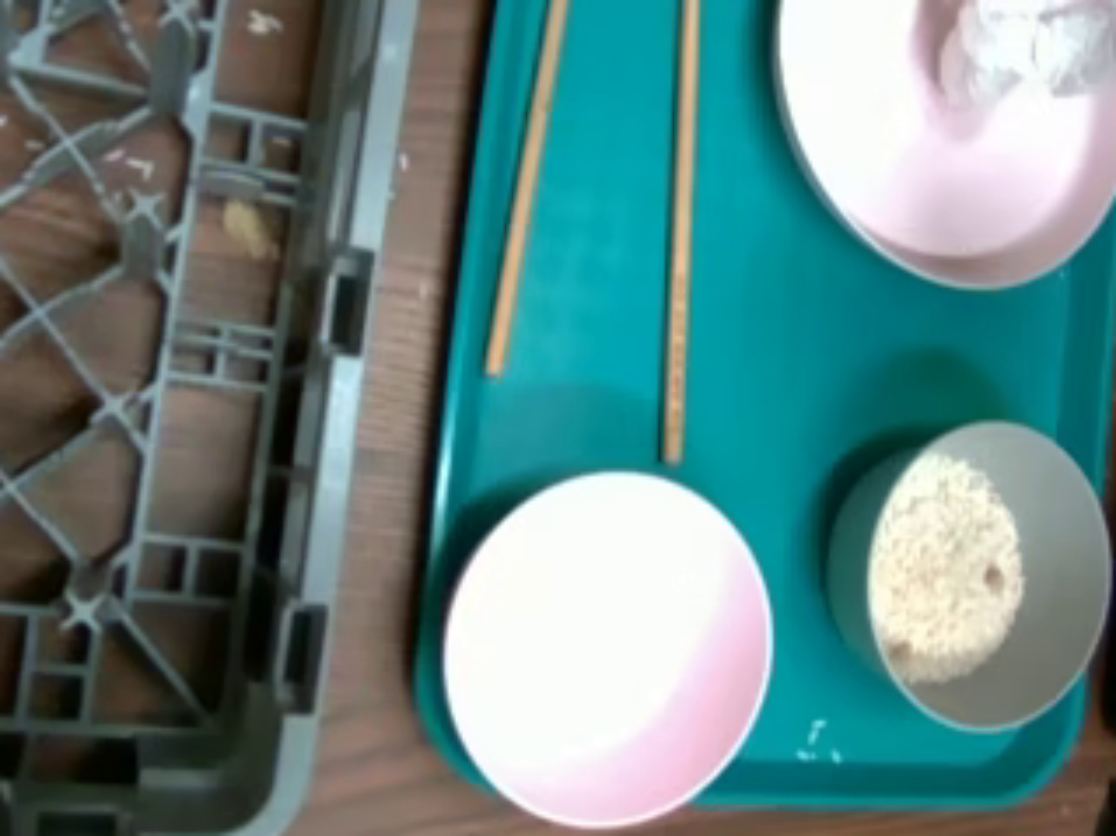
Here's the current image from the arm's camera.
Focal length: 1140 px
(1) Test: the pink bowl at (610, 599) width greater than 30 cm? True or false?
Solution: False
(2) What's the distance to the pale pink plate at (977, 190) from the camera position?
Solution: 49.4 cm
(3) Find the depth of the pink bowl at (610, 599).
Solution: 41.4 cm
